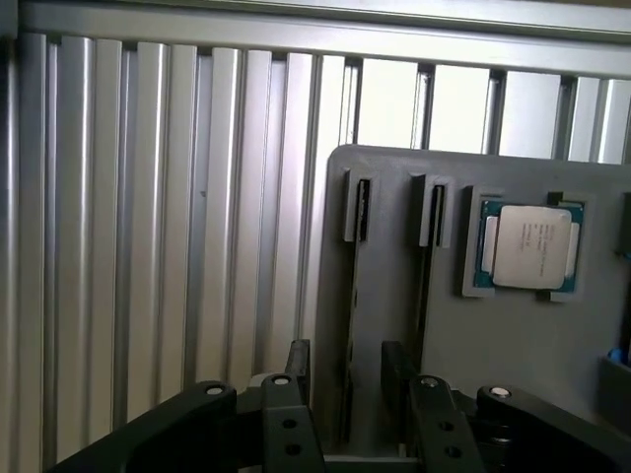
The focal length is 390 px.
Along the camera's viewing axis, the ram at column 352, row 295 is 20.7 cm out.
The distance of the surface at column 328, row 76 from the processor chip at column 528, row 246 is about 13.7 cm.
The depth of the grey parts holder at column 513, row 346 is 21.4 cm.
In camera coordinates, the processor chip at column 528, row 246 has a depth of 19.6 cm.
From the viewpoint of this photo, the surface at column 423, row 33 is 20.9 cm away.
